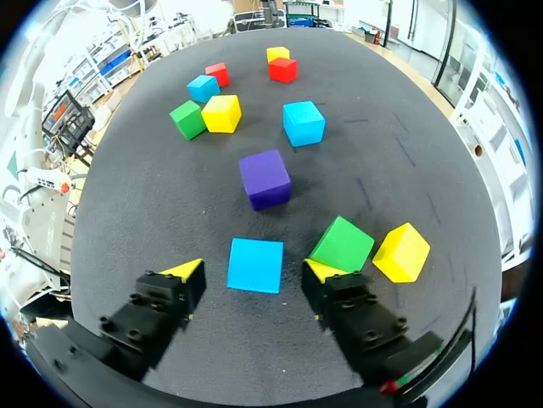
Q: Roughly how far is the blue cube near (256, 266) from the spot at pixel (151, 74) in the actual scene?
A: Close to 54.1 cm.
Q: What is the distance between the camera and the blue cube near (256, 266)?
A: Around 9.6 cm.
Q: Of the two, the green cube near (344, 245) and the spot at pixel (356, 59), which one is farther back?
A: It would be the spot at pixel (356, 59).
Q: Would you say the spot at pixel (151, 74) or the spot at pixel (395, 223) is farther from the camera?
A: I'd go with the spot at pixel (151, 74).
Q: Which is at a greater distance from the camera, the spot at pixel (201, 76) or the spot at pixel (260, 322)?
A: It's the spot at pixel (201, 76).
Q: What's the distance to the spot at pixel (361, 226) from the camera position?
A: 12.5 cm, roughly.
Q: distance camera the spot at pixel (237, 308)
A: Around 11.1 cm.
